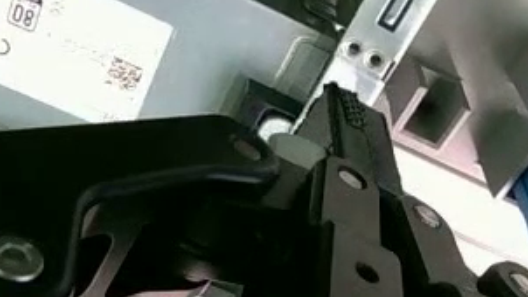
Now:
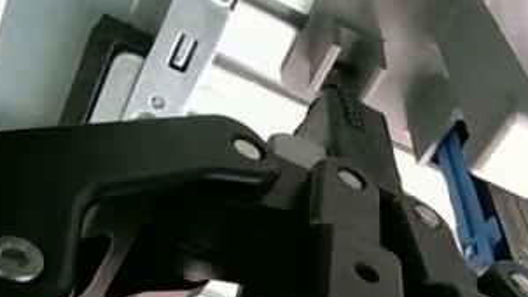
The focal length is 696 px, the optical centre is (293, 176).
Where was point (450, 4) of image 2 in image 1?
[525, 43]
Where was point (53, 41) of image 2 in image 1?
[198, 103]
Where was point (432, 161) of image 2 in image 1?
[509, 197]
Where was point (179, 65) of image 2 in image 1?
hidden
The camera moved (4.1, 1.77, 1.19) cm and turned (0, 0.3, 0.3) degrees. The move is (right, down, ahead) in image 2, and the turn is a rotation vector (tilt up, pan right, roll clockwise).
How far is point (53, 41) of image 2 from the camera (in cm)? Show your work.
Match in image 1: (198, 103)
Lens distortion: small
Without the rotation = (198, 103) rotated by (0, -0.3, -0.3) degrees = (194, 103)
Disparity in x = 194 - 53 = 141 px
Pixels from centre = 194 - 293 = -99 px
Depth = (focal length × move right - pixels from centre × move ahead) / disparity = (696 × 4.1 - (-99) × 1.19) / 141 = (2853.6 - (-117.81)) / 141 = 2971.41 / 141 = 21.1 cm
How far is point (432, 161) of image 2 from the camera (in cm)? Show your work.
Match in image 1: (509, 197)
Lens distortion: small
Without the rotation = (509, 197) rotated by (0, -0.3, -0.3) degrees = (505, 196)
Disparity in x = 505 - 432 = 73 px
Pixels from centre = 505 - 293 = 212 px
Depth = (focal length × move right - pixels from centre × move ahead) / disparity = (696 × 4.1 - 212 × 1.19) / 73 = (2853.6 - 252.28) / 73 = 2601.32 / 73 = 35.6 cm
